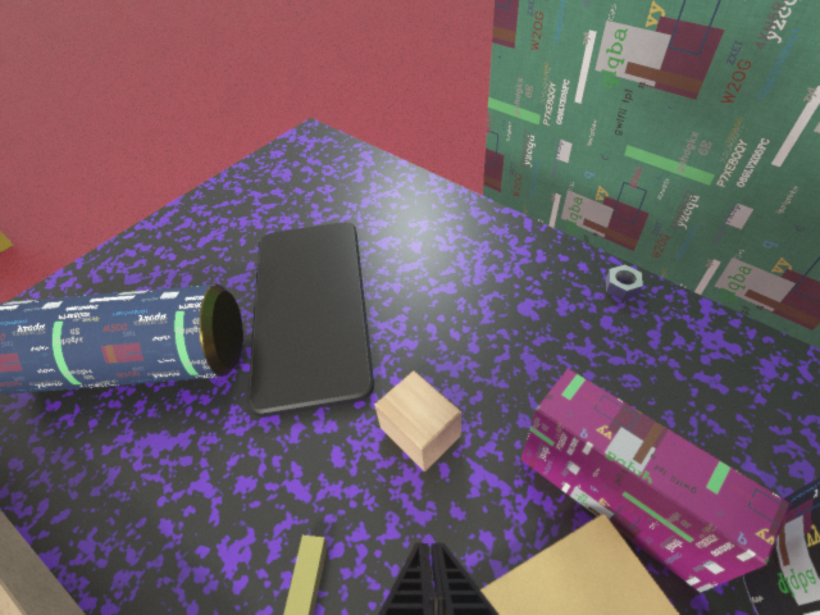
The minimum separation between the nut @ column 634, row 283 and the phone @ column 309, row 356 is 6 inches.
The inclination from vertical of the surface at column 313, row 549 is 89°.
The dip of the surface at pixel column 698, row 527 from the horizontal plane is 89°.
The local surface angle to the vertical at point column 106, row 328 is 65°.
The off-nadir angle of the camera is 39°.
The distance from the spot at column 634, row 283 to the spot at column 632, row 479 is 6 inches.
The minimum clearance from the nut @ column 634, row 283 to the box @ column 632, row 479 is 4 inches.
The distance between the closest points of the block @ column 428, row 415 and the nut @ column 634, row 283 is 5 inches.
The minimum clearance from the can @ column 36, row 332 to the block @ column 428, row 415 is 4 inches.
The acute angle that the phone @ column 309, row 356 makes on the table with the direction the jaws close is 82°.
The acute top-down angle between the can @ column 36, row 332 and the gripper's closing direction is 3°.
